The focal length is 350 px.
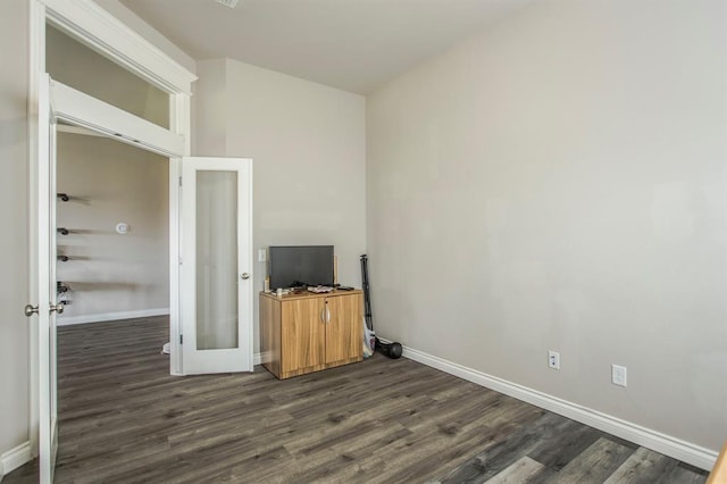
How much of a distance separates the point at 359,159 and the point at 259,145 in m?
1.32

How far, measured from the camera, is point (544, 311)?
2.74 metres

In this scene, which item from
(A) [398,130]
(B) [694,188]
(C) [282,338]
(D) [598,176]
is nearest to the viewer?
(B) [694,188]

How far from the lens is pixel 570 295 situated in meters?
2.59

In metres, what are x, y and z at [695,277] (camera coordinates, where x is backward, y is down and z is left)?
(-2.05, 0.21, -1.93)

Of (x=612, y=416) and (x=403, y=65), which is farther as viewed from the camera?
(x=403, y=65)

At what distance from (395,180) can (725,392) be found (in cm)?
316

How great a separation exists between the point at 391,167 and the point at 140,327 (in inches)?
180

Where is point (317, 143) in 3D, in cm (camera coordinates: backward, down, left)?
(-429, -120, 56)

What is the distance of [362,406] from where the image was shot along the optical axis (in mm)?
2791

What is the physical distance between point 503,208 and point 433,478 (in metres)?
2.08

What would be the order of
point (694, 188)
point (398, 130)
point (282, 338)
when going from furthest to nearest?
1. point (398, 130)
2. point (282, 338)
3. point (694, 188)

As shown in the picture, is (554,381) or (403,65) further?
(403,65)

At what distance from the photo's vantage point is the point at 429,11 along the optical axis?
2893 mm

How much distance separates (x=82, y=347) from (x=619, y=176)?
590 centimetres

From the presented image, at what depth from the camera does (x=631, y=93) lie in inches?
89.5

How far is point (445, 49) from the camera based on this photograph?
136 inches

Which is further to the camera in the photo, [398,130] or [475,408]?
[398,130]

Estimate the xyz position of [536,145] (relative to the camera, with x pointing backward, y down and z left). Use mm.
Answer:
(-2783, -759, -1370)

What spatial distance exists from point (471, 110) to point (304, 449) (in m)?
3.05

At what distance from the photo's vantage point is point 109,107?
271 centimetres

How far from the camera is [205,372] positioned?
3492 millimetres

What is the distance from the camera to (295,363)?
340 cm
